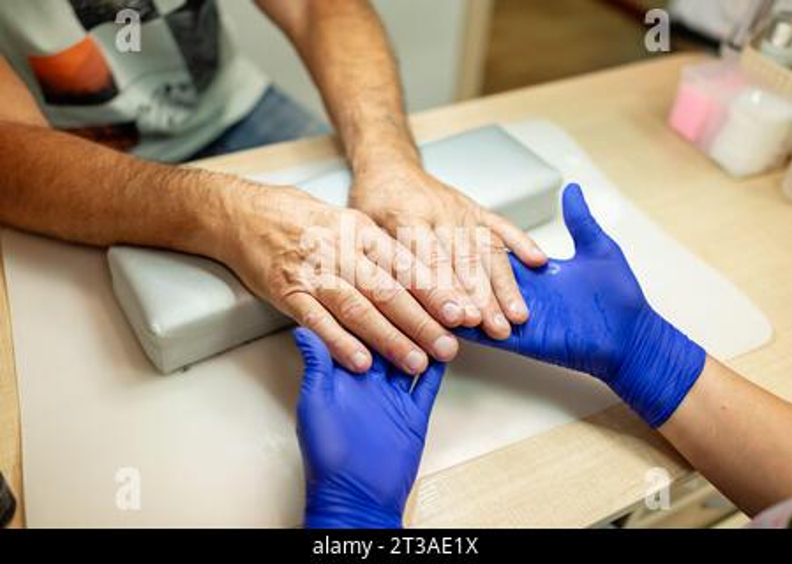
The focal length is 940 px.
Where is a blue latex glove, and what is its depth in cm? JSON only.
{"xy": [602, 321], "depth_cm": 57.0}
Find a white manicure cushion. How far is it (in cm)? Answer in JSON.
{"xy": [231, 316], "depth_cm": 56.5}
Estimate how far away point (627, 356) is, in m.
0.559
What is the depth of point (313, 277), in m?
0.570
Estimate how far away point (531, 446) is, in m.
0.550
